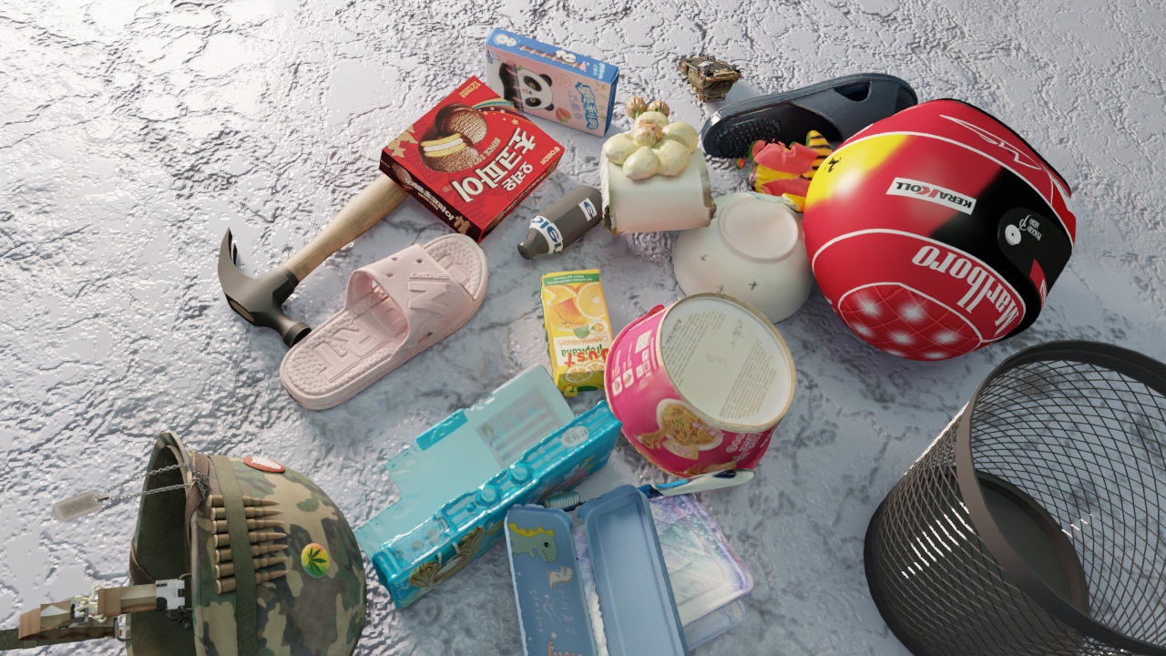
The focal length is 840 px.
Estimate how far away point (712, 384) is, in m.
0.72
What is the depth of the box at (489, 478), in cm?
70.9
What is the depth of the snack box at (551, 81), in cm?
96.8
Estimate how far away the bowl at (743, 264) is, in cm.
87.5
